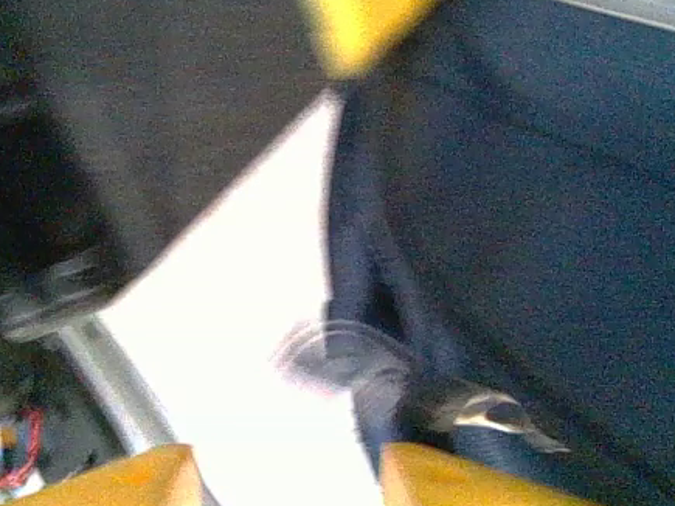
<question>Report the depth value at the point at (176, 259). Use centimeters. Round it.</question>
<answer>around 29 centimeters</answer>
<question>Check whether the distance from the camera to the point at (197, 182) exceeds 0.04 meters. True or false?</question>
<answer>true</answer>
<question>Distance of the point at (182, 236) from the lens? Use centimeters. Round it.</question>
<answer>around 8 centimeters</answer>
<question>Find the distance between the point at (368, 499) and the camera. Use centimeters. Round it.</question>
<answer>around 23 centimeters</answer>
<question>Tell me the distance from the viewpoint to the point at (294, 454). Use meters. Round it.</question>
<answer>around 0.25 meters</answer>
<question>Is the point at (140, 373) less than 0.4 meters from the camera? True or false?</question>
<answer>true</answer>
